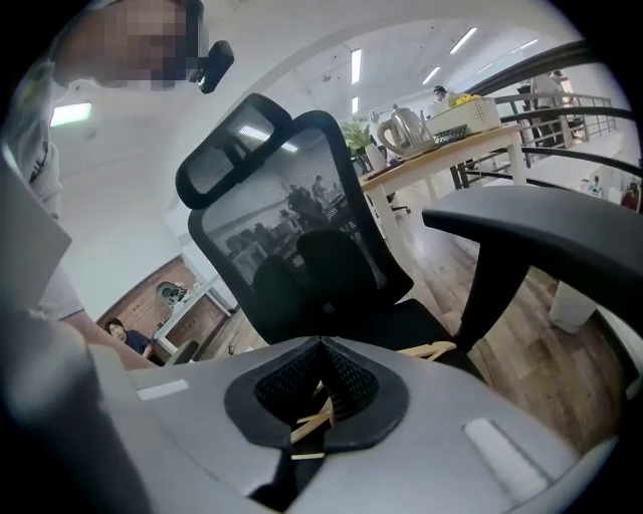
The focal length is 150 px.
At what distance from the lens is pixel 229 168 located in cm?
33.2

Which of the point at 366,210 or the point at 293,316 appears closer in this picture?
the point at 366,210

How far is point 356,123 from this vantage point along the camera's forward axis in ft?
1.65

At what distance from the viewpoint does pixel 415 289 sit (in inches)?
37.48

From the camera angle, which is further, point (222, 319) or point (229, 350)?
point (222, 319)

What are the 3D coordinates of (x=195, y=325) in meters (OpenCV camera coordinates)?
(-2.062, 1.015, 1.896)

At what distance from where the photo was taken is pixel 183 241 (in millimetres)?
1978

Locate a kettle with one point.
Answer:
(402,124)

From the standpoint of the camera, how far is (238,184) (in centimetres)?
35.2

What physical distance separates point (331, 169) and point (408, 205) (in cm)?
233.5

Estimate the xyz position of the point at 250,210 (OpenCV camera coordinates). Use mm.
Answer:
(-195, -138, 367)

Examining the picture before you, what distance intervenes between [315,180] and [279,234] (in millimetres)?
159

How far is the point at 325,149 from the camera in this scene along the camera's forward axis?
0.30 meters

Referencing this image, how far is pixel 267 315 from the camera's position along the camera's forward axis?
422 millimetres

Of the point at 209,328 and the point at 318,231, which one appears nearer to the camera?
the point at 318,231

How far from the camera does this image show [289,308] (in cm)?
41.6

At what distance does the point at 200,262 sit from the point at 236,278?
2610mm

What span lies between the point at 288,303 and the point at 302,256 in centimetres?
14.3
